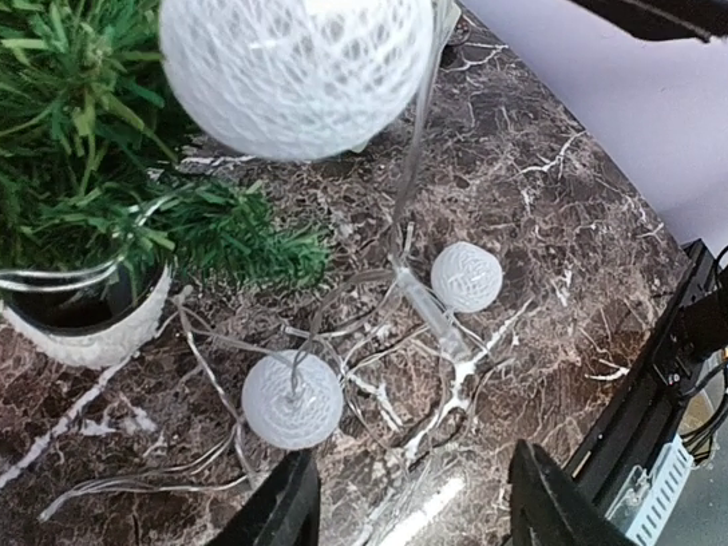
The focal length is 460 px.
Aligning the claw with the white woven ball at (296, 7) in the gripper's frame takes 1.8 cm to the left and 9.1 cm up.
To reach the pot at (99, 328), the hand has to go left.
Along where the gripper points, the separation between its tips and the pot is 6.8 cm.
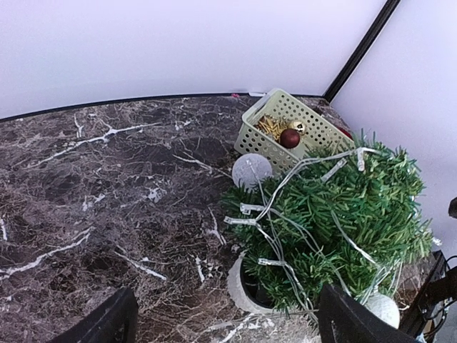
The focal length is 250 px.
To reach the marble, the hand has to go left.
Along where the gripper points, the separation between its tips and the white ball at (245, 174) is 19.9 cm.
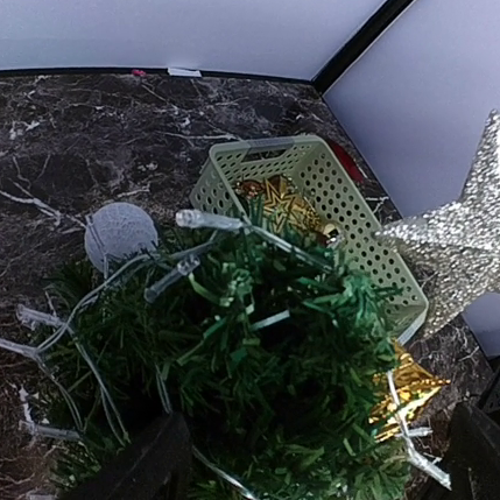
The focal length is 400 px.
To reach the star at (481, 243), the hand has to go right.
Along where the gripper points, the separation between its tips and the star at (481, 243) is 7.3 cm.
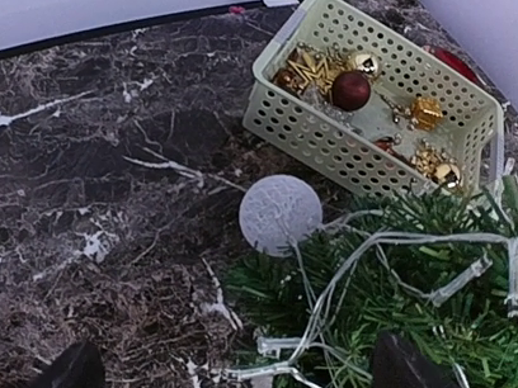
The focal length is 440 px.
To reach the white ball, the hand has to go right.
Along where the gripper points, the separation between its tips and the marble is 24.2 cm.
